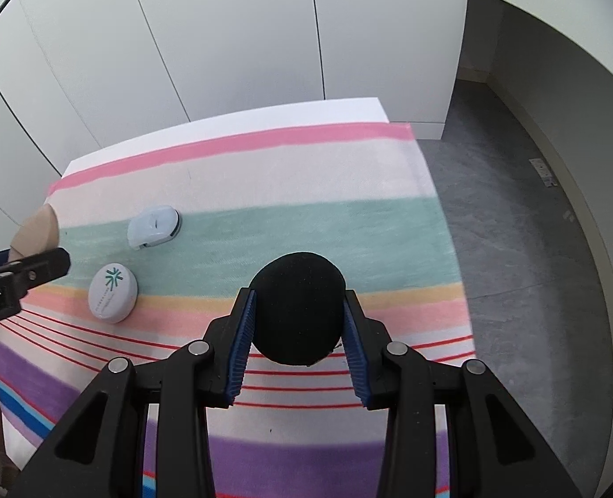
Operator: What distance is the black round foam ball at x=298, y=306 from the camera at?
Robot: 11.5 cm
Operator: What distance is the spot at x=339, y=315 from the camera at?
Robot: 11.4 cm
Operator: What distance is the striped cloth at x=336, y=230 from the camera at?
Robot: 22.3 cm
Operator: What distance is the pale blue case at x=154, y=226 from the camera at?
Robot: 23.7 cm
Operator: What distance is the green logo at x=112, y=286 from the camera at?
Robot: 18.8 cm
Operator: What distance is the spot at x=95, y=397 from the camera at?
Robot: 4.9 cm
